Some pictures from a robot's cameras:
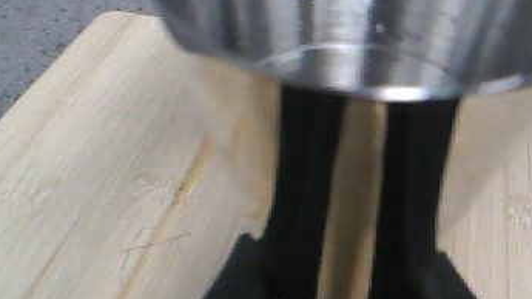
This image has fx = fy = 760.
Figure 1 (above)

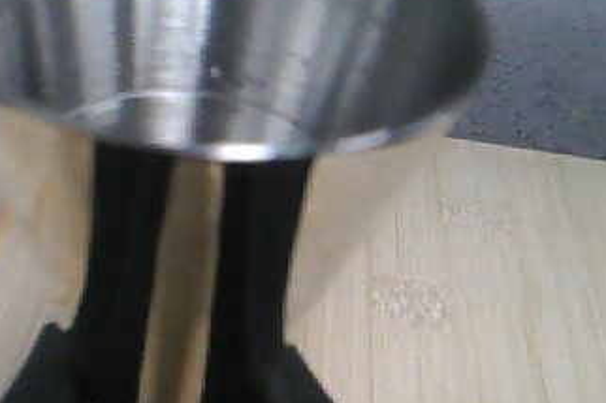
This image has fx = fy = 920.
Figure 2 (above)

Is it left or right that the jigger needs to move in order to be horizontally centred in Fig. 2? right
